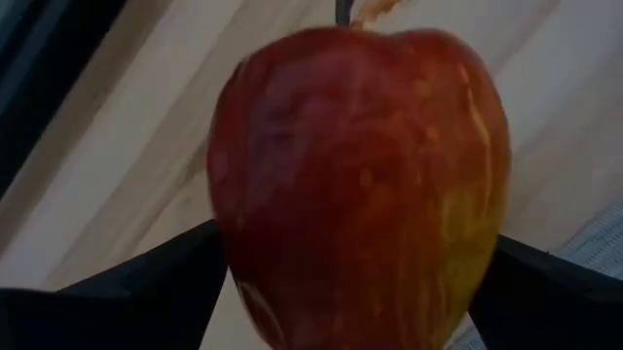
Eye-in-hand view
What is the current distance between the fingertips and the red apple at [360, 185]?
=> 2 in
